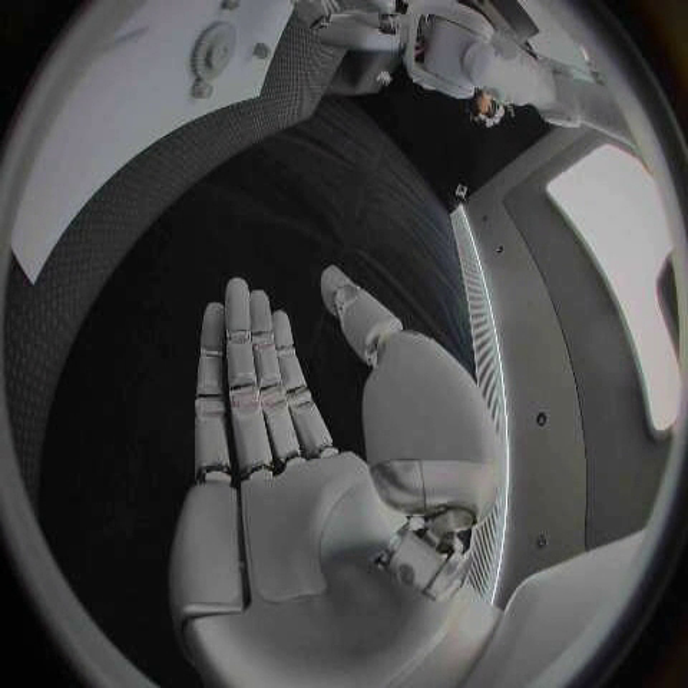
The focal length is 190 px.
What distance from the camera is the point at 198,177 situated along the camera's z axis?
0.221m
